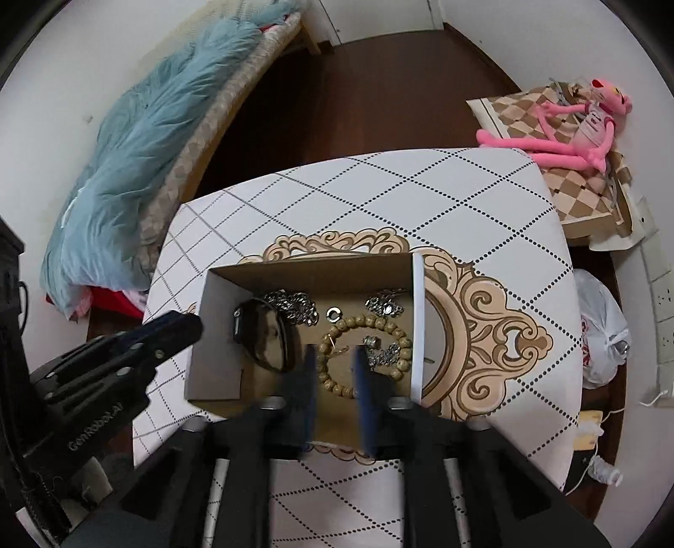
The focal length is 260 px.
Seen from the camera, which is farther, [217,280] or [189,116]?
[189,116]

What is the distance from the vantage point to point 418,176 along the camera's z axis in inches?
9.65

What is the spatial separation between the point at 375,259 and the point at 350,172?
161 mm

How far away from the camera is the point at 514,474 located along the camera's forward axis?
0.043 meters

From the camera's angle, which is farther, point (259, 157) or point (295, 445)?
point (259, 157)

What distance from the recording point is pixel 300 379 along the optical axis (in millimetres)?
99

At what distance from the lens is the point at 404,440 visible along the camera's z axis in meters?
0.069

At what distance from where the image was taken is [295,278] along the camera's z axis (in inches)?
8.17

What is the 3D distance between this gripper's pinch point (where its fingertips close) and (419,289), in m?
0.059

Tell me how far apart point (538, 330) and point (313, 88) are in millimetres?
1590

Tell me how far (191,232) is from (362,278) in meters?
0.305

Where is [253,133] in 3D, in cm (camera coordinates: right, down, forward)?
(-44.1, -83.0, 118.8)

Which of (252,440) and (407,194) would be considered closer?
(252,440)

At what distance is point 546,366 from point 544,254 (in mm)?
98

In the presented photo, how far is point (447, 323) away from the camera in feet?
0.632

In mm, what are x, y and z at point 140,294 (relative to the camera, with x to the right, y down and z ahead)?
(-413, 17, 437)

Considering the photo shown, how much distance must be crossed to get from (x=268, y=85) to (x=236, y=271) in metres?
1.936

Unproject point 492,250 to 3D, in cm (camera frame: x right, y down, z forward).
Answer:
(13.7, -3.2, 19.6)

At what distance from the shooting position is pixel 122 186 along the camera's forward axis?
372 millimetres

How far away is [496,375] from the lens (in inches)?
6.49

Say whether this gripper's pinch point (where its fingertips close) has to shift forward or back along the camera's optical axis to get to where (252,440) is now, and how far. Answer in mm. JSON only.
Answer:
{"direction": "back", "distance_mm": 65}

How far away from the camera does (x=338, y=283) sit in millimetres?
208

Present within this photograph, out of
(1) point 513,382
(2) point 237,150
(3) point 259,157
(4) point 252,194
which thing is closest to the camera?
(1) point 513,382

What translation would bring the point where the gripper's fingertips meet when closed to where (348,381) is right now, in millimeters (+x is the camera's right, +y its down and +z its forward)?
(10, 41, 74)

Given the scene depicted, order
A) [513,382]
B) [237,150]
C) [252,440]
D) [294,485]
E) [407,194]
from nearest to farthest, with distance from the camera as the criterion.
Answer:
1. [252,440]
2. [513,382]
3. [294,485]
4. [407,194]
5. [237,150]

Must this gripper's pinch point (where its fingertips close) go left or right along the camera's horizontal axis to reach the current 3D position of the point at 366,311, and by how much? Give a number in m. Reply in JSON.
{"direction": "right", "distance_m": 0.025}

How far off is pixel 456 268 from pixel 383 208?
0.094m
